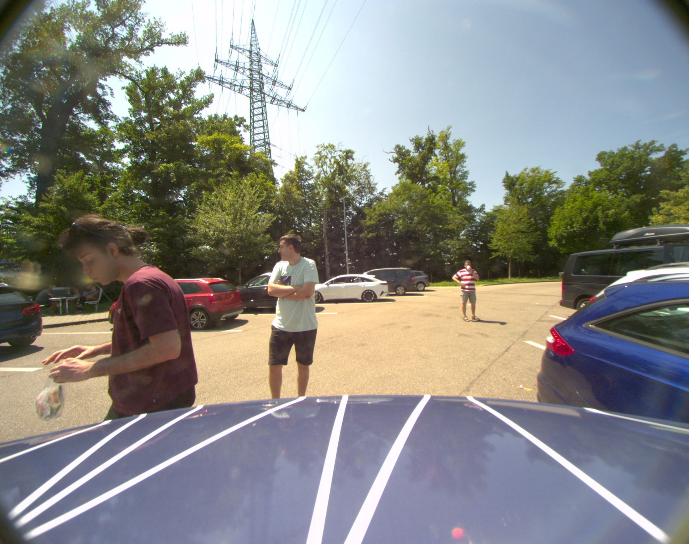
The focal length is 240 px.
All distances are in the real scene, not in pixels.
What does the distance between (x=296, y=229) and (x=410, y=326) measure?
20269mm

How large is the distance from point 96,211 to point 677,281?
19.7m

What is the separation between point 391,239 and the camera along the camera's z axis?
27.1m

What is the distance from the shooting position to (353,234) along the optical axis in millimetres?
27704

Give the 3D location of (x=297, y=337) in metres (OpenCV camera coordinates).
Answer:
(-0.48, 0.62, 2.38)

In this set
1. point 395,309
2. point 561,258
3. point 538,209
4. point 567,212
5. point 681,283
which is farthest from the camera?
point 538,209

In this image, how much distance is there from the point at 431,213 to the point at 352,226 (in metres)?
9.14

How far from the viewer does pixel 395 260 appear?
28935 millimetres

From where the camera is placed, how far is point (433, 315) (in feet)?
28.7

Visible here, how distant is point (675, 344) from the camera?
1.24 m

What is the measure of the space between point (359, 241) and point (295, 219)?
7.40 meters

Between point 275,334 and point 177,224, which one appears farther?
point 177,224

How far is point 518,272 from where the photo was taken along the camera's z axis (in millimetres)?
36072

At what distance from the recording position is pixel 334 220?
2910 cm

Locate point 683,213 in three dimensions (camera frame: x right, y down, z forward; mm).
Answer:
(18849, -3440, 13523)

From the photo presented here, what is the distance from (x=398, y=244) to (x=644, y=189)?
54559mm

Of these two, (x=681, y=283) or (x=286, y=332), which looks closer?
(x=286, y=332)

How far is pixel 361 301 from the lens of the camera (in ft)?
39.3

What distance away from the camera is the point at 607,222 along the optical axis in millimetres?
23199

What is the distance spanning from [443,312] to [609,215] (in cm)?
2632

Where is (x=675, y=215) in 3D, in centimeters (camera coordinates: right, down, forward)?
(1839, -332, 1351)

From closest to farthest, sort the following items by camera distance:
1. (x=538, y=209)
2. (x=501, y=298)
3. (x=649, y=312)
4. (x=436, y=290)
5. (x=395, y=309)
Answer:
(x=649, y=312) → (x=395, y=309) → (x=501, y=298) → (x=436, y=290) → (x=538, y=209)

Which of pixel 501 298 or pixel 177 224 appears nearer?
pixel 501 298
